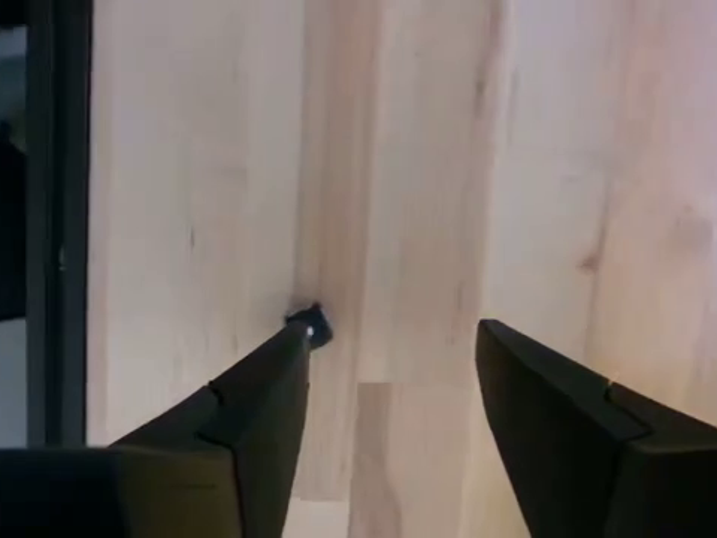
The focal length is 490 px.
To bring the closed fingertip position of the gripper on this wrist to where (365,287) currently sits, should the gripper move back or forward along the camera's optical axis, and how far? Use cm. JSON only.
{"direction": "forward", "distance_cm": 6.9}

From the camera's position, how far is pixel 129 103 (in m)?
0.165

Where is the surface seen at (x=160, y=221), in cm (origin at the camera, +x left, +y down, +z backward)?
(6.9, -1.6, -17.0)

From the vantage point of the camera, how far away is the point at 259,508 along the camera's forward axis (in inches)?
2.72

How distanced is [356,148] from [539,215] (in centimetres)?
7.2

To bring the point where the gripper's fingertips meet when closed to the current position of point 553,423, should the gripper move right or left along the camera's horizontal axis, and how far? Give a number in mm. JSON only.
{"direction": "right", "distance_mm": 21}

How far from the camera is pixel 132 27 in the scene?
0.162m

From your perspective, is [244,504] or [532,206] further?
[532,206]

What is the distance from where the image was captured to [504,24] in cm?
17.2

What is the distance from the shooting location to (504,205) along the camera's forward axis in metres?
0.179

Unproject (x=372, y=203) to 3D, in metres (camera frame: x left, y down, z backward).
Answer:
(-0.005, -0.023, -0.175)

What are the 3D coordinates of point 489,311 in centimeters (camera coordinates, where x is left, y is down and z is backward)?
(-4.9, 1.6, -18.3)

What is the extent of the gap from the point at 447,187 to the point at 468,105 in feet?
0.099

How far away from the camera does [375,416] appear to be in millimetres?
184

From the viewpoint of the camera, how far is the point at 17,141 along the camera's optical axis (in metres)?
0.165

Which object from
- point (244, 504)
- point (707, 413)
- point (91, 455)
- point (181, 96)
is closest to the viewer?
point (91, 455)

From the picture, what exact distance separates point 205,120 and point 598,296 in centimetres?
15.8

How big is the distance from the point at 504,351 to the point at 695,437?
3.8 centimetres

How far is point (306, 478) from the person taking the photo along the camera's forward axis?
185mm

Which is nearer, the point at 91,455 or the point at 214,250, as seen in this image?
the point at 91,455

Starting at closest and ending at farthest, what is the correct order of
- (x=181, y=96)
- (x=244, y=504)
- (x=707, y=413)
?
(x=244, y=504), (x=181, y=96), (x=707, y=413)

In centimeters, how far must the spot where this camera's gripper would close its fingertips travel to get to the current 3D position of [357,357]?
7.4

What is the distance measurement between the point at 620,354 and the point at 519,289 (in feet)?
0.163

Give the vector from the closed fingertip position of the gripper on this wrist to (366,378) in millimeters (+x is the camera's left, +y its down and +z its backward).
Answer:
(7, 23, -73)

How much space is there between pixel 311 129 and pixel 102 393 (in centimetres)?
12.1

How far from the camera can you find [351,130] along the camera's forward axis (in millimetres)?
172
